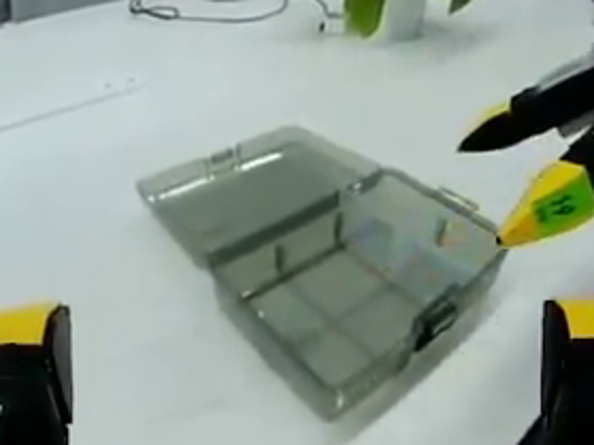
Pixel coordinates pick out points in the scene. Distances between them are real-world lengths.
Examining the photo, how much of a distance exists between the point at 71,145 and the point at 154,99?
137 millimetres

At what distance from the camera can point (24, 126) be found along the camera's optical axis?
1.544ft

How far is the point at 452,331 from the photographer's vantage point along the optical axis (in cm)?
27.4

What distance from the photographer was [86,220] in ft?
1.153

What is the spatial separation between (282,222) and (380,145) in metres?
0.197

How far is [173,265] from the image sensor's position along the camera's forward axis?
320 mm

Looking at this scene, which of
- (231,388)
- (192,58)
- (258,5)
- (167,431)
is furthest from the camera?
(258,5)

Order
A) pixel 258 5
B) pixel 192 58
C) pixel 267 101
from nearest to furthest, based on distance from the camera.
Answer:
1. pixel 267 101
2. pixel 192 58
3. pixel 258 5

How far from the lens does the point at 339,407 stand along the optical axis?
0.219 metres

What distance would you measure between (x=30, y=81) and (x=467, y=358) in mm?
669

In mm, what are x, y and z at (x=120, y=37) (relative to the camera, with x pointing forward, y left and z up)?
(746, 338, 333)

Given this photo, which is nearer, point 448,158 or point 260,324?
point 260,324

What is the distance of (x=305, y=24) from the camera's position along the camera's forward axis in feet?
2.608

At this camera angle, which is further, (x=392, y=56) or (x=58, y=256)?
(x=392, y=56)

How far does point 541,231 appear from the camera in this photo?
17.7 cm

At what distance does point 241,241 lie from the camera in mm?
281

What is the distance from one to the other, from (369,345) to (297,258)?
0.084 m

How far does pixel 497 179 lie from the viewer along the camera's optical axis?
402 mm

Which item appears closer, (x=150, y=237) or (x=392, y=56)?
(x=150, y=237)

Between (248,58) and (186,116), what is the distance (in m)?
0.201

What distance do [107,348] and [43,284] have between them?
0.265 ft

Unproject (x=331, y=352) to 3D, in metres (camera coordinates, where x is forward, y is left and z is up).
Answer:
(0.266, -0.020, -0.080)

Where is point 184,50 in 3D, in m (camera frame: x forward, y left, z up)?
(0.677, 0.187, 0.275)
